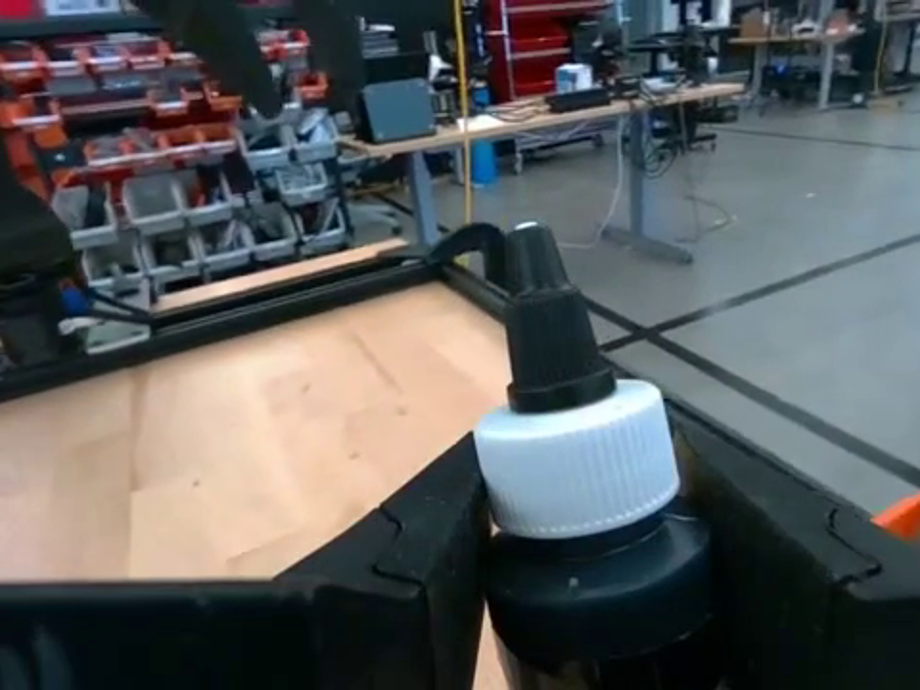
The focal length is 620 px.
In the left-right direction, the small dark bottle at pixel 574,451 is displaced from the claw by 0.003 meters to the left.
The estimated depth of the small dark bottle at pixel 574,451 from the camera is 0.081 meters.
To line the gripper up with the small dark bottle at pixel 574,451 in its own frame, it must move 0.014 meters up.
